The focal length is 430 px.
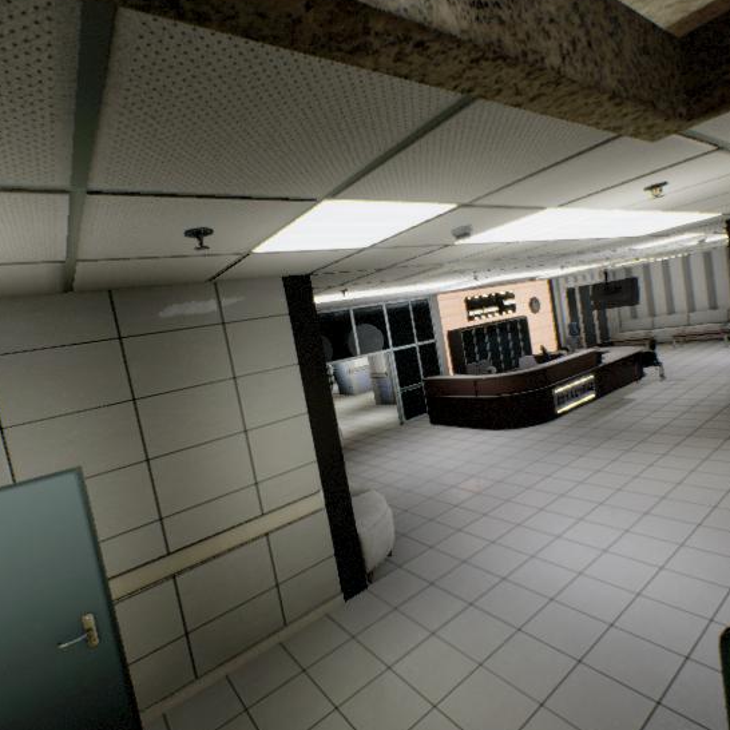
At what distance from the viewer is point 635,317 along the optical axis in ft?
60.5

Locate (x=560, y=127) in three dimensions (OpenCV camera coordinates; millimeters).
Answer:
(762, -927, 1693)

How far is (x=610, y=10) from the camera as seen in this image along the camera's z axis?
1302mm

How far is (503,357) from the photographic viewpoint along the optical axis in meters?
13.2

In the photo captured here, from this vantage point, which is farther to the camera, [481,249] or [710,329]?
[710,329]

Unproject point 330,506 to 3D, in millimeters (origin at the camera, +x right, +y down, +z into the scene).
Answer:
(-349, 1408, 4262)

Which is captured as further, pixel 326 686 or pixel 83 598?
pixel 326 686

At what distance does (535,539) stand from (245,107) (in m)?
5.10

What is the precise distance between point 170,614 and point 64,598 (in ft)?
2.76

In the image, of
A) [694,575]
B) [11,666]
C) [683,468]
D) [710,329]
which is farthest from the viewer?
[710,329]

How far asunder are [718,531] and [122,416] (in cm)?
575

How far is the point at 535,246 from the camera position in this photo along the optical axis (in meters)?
5.32

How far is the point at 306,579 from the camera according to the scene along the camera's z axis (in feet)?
13.4

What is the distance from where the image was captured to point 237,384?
3771 millimetres

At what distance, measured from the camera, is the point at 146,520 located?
3.30 metres

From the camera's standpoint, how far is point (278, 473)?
3.97m

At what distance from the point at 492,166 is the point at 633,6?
71 centimetres

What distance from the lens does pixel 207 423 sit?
361 cm

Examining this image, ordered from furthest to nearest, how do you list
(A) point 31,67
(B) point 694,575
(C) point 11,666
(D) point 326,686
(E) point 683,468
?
1. (E) point 683,468
2. (B) point 694,575
3. (D) point 326,686
4. (C) point 11,666
5. (A) point 31,67

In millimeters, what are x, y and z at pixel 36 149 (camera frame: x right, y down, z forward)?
(-896, -588, 1141)

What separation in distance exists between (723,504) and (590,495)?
4.40 ft

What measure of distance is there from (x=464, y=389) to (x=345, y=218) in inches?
310

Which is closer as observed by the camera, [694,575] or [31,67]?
[31,67]
